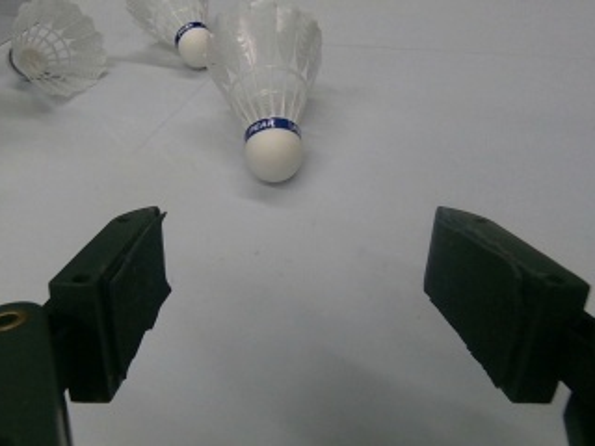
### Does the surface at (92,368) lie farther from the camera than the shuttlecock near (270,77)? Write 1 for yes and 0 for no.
0

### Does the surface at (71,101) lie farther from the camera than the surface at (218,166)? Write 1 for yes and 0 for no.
1

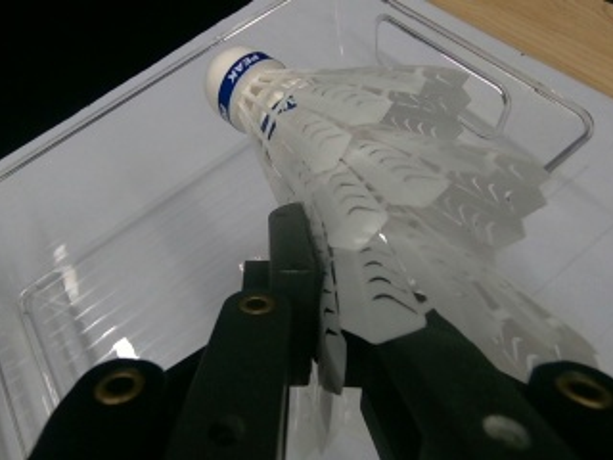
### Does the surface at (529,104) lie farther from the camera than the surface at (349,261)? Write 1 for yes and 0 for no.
1

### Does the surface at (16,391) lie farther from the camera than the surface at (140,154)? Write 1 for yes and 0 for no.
0

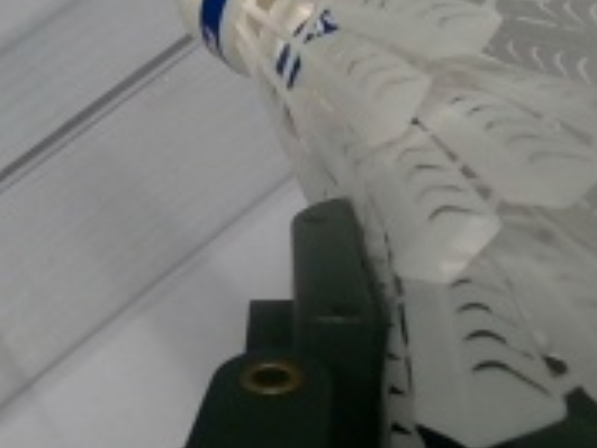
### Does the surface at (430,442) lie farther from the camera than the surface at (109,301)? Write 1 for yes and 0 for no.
0

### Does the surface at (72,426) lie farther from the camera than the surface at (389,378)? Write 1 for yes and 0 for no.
1

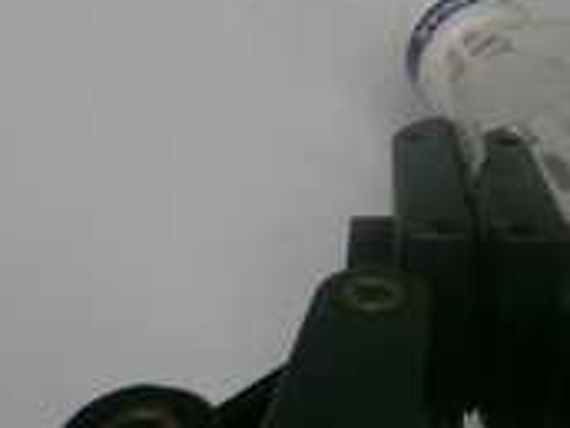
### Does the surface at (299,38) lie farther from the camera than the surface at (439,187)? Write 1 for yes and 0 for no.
1

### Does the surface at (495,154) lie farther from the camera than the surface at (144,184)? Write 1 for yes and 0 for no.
0

